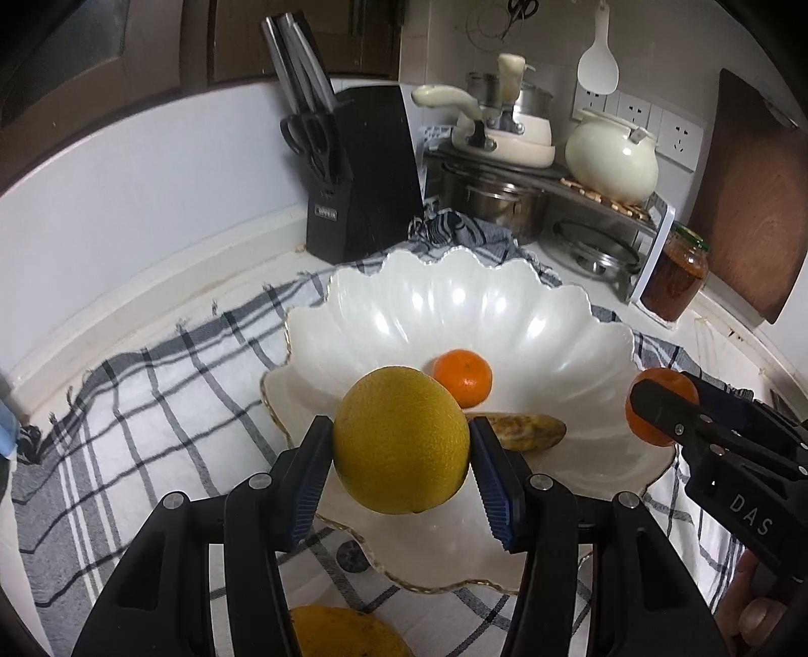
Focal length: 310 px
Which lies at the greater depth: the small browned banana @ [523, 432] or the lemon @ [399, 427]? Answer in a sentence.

Of the pair the small browned banana @ [523, 432] and the lemon @ [399, 427], the one farther out is the small browned banana.

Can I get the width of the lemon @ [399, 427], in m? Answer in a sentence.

A gripper closing on the lemon @ [399, 427] needs an opening of about 0.048 meters.

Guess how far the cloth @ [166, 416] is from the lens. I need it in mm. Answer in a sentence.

Seen from the camera, the cloth @ [166, 416] lies at a depth of 212 millimeters.

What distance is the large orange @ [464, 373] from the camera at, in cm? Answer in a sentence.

The depth of the large orange @ [464, 373] is 21.7 centimeters.

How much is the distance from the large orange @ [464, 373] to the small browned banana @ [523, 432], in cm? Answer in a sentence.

As the crow flies, the large orange @ [464, 373] to the small browned banana @ [523, 432] is 5.9 centimeters.

